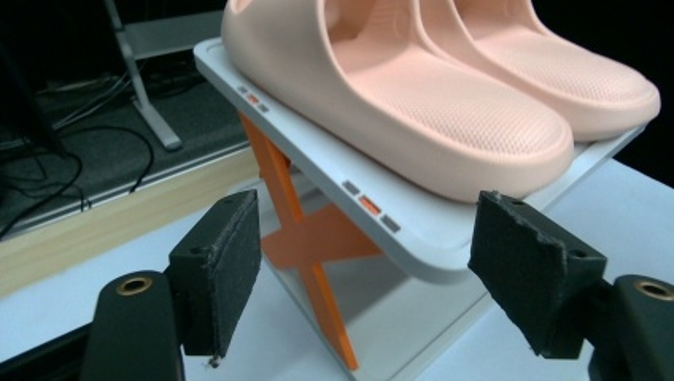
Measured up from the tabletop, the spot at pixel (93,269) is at 0.0cm.
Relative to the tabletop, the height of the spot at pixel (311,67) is 20.4cm.
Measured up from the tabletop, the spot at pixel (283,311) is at 0.0cm.
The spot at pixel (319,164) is 17.4cm above the tabletop.
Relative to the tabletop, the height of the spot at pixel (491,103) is 20.6cm.
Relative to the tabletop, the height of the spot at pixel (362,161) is 17.2cm.
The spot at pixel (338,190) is 17.2cm above the tabletop.
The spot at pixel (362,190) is 17.4cm above the tabletop.
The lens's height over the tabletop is 28.6cm.
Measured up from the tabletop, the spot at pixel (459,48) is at 20.3cm.
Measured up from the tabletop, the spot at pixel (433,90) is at 20.2cm.
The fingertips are 20.2cm off the tabletop.
